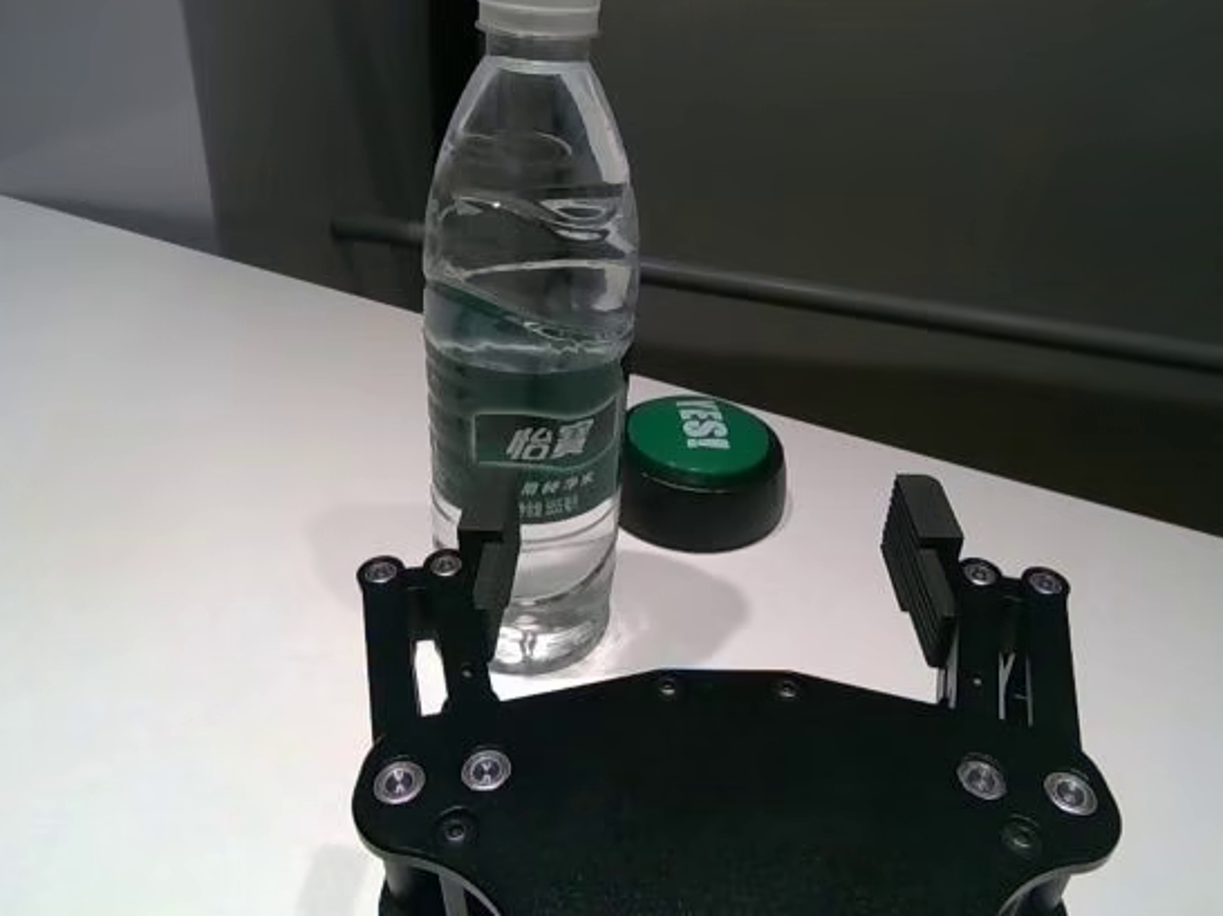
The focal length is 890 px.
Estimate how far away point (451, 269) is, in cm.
23.1
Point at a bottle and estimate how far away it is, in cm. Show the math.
Location: (534, 265)
Edge pixels: (424, 310), (632, 310)
Span in the image = 632 − 424 = 208 px
True span ≈ 5.8 cm
Distance from the camera = focal length × true span ÷ span in the image = 890 × 5.8 ÷ 208 = 24.8 cm
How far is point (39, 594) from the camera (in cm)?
31.0
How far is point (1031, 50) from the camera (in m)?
0.758
